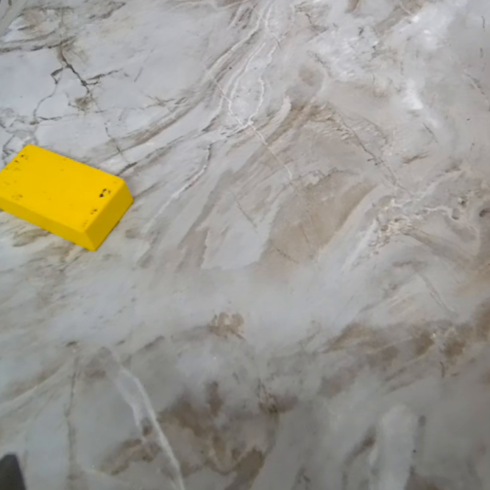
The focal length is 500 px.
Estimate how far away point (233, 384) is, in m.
0.179
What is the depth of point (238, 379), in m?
0.180
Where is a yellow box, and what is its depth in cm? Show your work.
Location: (48, 190)
Edge pixels: (43, 228), (75, 160)
Apparent span = √((75 − 43)² + (228 − 160)²) = 75 px
True span ≈ 3.3 cm
Depth = focal length × true span / apparent span = 500 × 3.3 / 75 = 22.0 cm
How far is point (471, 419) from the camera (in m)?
0.164
